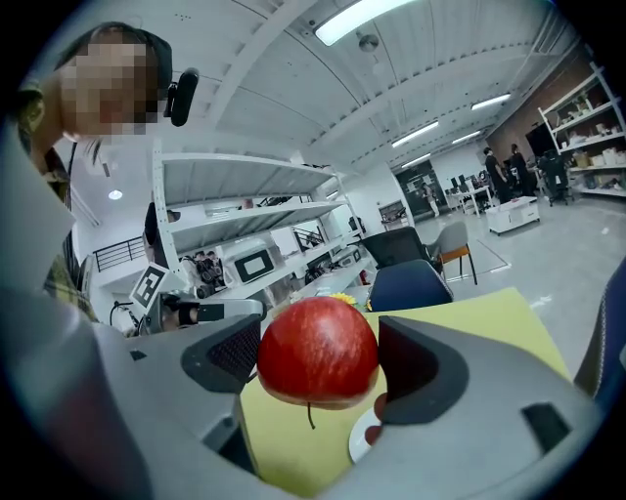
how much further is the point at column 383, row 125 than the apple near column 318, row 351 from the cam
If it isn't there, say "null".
2.47 m
